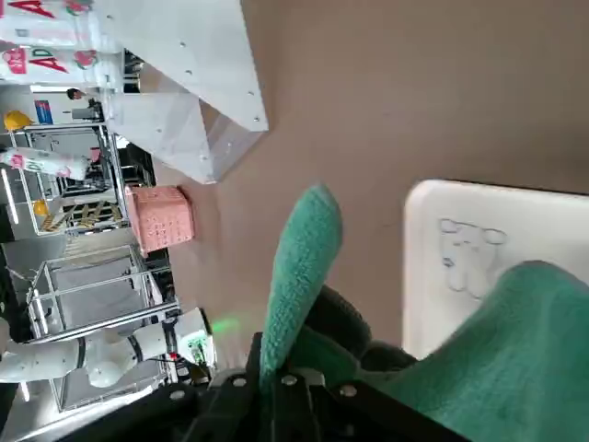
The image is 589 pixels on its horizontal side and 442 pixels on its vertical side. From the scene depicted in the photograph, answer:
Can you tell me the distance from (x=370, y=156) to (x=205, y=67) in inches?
12.47

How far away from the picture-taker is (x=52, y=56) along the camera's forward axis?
0.576 metres

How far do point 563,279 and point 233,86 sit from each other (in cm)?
50.5

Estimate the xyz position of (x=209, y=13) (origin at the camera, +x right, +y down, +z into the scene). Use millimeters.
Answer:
(-136, -330, 557)

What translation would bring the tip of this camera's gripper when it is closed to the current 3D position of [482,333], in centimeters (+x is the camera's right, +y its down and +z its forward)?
(9.2, -0.5, 0.2)

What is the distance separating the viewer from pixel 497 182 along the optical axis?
262mm

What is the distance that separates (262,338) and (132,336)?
125.9 cm

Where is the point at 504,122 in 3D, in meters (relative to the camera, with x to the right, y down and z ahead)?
(0.147, -0.070, 0.249)

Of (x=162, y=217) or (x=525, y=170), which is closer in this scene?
(x=525, y=170)

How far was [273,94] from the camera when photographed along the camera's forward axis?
0.540 m

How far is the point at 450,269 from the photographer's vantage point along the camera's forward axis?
31.2cm

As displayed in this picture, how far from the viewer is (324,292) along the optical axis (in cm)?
17.0

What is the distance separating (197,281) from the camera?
1.303 meters

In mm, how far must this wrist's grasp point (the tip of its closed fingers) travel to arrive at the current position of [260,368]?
38

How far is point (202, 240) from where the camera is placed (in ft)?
3.664

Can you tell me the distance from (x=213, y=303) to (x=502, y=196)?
101.9cm

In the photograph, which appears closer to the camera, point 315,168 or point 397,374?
point 397,374

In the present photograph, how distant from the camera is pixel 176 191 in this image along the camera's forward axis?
1.224 m

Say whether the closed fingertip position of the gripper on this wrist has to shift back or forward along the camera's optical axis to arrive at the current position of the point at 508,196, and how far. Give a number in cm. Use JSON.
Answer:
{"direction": "forward", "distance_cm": 9.9}

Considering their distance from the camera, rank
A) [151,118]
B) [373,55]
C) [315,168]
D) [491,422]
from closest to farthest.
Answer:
1. [491,422]
2. [373,55]
3. [315,168]
4. [151,118]

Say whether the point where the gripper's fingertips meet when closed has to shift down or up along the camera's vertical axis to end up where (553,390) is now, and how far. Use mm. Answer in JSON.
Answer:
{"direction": "down", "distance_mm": 20}

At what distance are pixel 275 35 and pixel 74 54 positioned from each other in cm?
35.1

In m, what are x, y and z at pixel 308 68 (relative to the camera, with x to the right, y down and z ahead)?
(0.016, -0.194, 0.447)

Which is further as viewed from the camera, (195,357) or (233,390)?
(195,357)

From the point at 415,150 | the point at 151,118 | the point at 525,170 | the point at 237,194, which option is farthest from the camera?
the point at 151,118

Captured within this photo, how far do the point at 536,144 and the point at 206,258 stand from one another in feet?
3.251

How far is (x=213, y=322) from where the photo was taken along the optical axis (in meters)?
1.196
